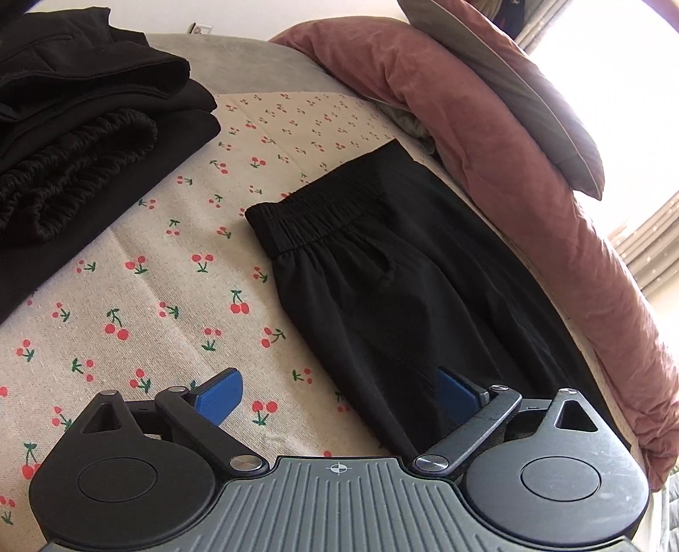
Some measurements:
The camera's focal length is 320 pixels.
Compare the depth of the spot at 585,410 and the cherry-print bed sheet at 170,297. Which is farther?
My answer is the cherry-print bed sheet at 170,297.
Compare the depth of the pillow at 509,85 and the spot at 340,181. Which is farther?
My answer is the pillow at 509,85.
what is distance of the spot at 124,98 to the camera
Somewhere near 14.2 cm.
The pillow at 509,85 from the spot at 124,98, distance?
~68.4 cm
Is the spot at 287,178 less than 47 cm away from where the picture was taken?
Yes
